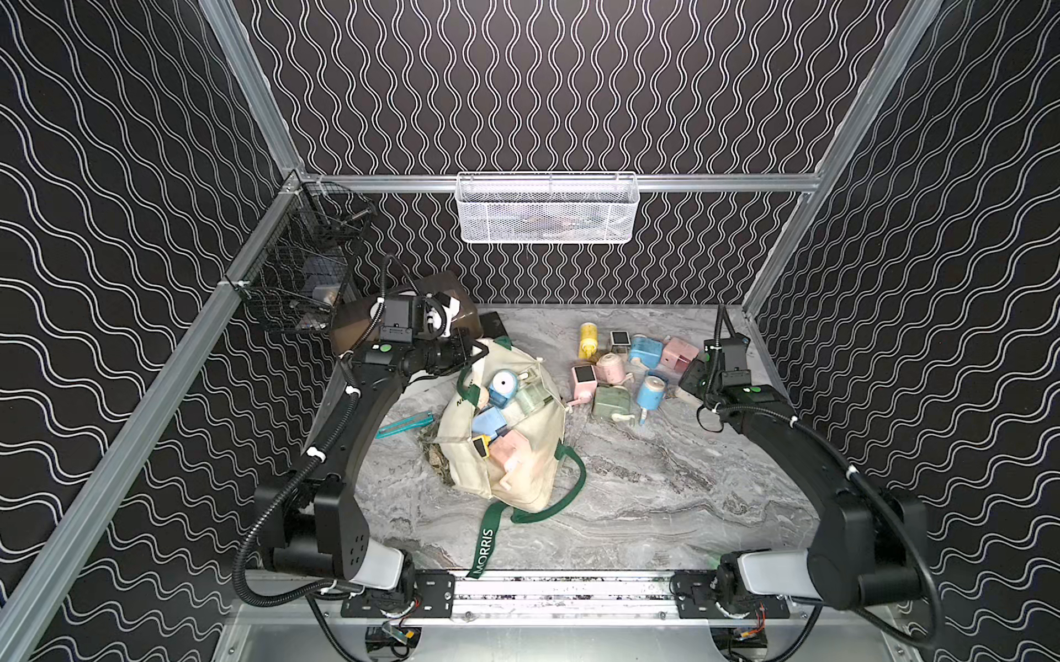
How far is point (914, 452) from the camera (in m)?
0.708
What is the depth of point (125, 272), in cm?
106.0
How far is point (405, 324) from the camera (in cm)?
63.5
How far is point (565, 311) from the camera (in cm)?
122.3
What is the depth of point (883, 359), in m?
0.779
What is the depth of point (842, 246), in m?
0.894
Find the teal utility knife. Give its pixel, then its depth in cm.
(427, 417), 98.6 cm
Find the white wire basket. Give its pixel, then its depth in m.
(604, 212), 0.885 m
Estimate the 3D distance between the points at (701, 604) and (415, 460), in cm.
63.5
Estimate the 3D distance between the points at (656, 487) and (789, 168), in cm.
78.4
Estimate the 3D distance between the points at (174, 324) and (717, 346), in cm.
84.8
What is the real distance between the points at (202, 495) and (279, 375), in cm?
28.2
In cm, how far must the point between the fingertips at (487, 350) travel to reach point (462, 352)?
11.1
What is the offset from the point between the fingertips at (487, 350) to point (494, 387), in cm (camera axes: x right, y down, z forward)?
0.6, 8.2, 10.0
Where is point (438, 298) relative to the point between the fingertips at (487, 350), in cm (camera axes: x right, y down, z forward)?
-8.4, -9.6, -5.8
